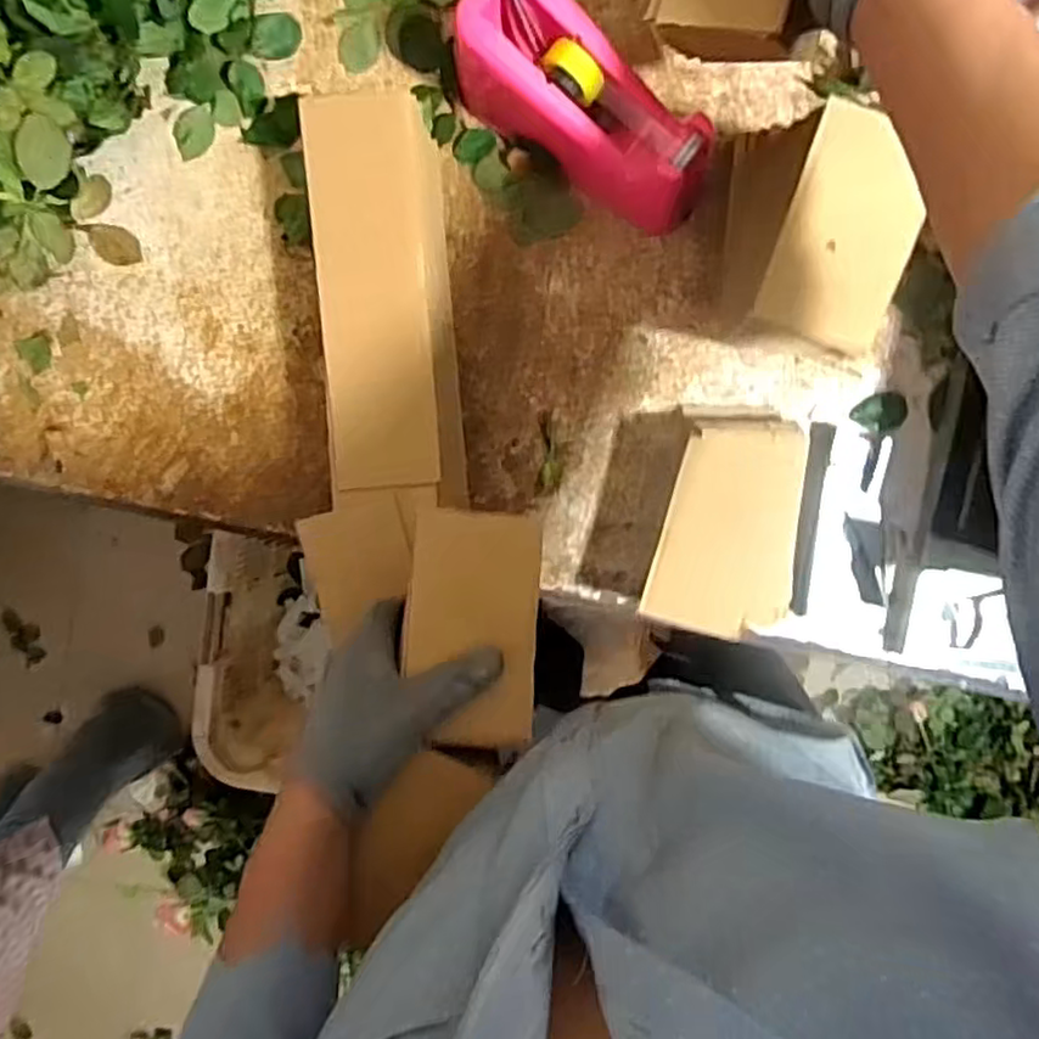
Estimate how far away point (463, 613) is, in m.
0.484
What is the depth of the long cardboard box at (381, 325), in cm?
59.4
